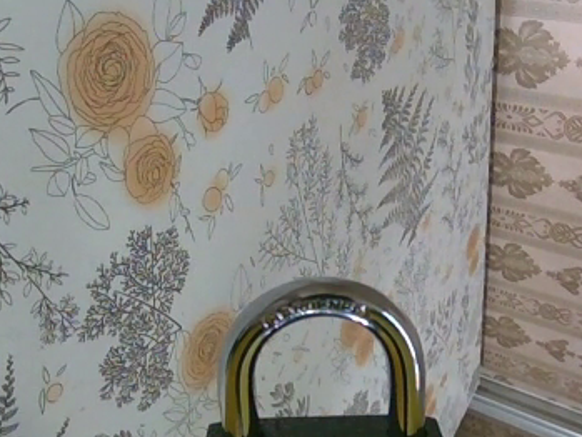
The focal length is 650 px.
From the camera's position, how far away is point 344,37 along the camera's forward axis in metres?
0.349

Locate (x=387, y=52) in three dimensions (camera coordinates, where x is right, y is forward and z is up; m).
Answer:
(0.059, 0.397, 0.100)

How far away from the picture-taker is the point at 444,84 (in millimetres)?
491

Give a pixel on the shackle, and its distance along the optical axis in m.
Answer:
(324, 349), 0.433 m

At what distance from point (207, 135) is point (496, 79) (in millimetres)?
432

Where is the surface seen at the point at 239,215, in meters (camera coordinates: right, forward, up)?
(-0.024, 0.310, 0.001)

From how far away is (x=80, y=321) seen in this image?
9.51 inches

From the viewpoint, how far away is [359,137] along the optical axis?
39.4 centimetres

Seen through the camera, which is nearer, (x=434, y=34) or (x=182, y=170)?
(x=182, y=170)

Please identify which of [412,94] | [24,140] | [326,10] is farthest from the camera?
[412,94]

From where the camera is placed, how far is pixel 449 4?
459mm

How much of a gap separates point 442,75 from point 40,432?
36.9 cm

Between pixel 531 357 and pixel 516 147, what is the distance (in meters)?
0.357

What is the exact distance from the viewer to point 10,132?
0.198 meters

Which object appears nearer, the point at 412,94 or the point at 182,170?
the point at 182,170

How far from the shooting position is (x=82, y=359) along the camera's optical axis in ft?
0.811

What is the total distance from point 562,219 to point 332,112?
0.435 m

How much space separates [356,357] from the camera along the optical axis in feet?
1.604
